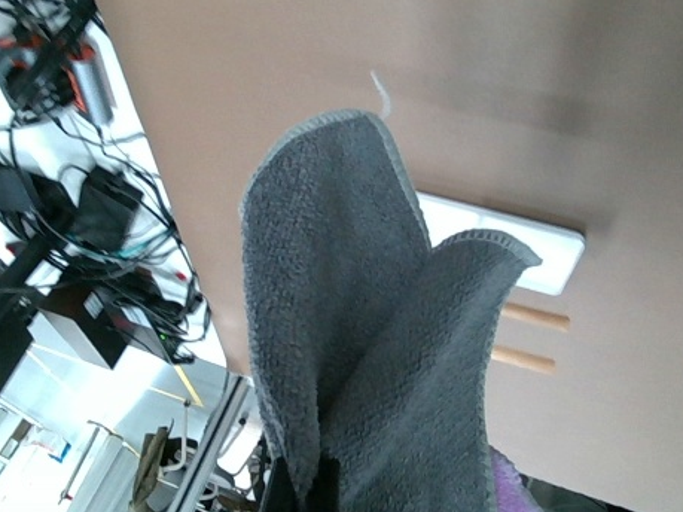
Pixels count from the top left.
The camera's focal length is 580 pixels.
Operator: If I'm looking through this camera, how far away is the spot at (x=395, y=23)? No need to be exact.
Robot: It's roughly 19 inches from the lens.
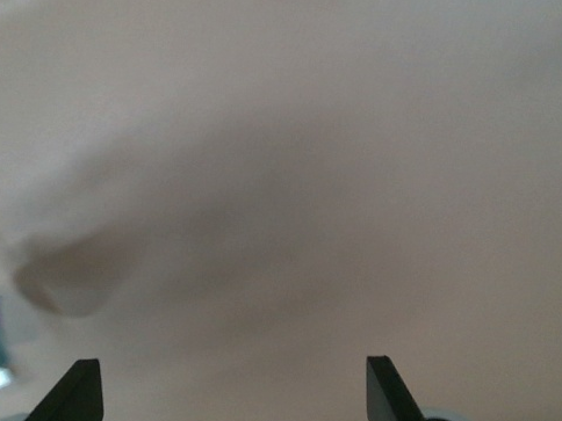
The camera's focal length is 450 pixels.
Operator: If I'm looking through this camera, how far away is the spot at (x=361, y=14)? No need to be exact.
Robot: It's roughly 17 inches from the lens.
